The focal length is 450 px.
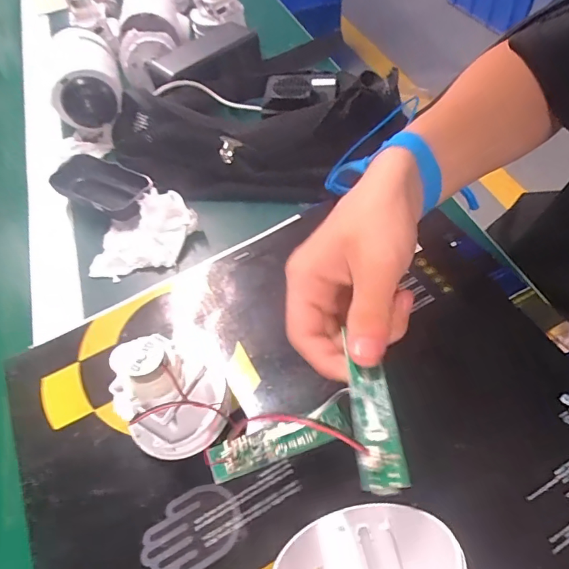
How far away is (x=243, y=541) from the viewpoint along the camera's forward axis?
265 millimetres

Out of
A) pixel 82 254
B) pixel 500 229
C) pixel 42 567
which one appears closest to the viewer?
pixel 42 567

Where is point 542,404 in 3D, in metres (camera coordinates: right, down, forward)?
(0.171, 0.079, 0.295)

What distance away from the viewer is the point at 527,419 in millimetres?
291

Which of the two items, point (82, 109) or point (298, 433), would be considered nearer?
point (298, 433)

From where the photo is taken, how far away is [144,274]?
389mm

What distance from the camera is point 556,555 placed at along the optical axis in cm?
24.8

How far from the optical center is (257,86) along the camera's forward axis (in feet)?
1.690

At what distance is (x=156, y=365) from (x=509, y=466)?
222 mm

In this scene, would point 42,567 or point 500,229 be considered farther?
point 500,229

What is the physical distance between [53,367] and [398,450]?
0.875 feet

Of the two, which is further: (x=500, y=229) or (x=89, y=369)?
(x=500, y=229)

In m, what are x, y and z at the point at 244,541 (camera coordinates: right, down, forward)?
(-0.024, 0.153, 0.265)

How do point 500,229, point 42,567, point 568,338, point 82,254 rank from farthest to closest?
point 500,229 > point 82,254 > point 568,338 > point 42,567

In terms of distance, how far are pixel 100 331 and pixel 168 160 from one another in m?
0.179

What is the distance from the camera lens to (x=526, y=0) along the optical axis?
1734 mm

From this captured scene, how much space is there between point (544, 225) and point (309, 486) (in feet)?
0.876

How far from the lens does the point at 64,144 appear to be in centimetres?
48.9

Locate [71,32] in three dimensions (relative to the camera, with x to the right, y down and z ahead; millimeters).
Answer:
(-227, -268, 475)

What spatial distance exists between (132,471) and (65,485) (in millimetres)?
43

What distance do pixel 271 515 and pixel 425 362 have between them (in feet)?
0.472

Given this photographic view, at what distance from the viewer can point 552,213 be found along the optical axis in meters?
0.343

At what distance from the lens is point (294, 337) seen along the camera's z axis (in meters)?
0.238
